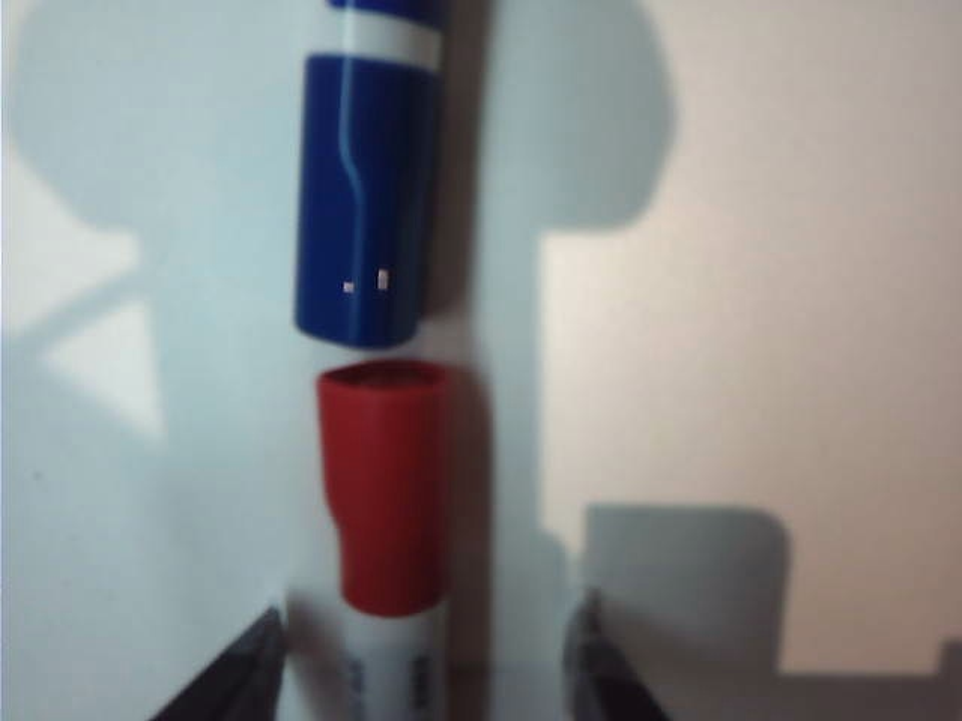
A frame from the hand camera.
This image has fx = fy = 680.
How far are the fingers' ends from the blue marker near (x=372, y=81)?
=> 7 cm.
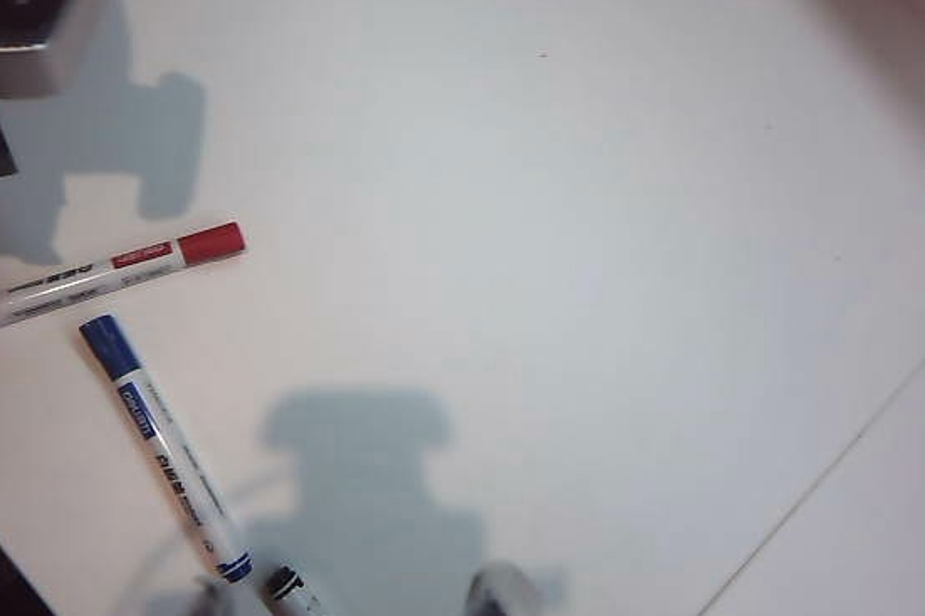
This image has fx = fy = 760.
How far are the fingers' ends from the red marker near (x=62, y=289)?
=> 32 cm.
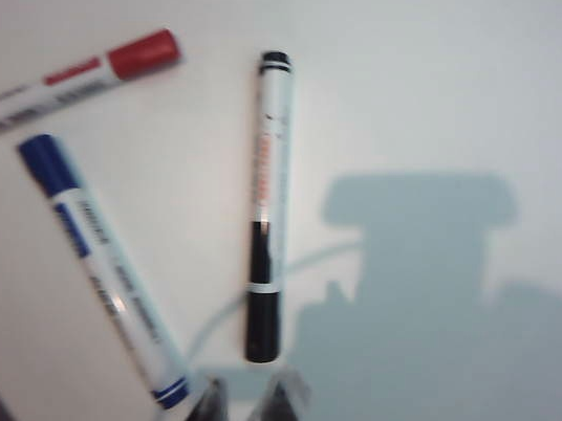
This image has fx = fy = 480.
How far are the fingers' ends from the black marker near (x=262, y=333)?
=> 12 cm.
